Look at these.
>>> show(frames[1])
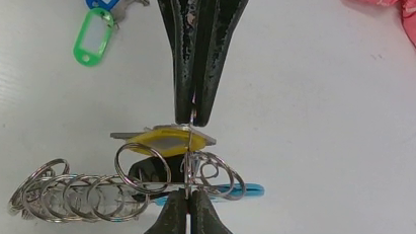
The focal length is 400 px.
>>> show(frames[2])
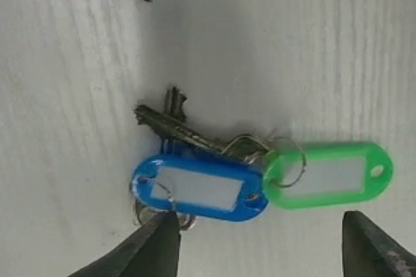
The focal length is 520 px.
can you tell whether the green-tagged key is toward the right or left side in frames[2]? right
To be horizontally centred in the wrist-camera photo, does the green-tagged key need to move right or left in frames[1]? right
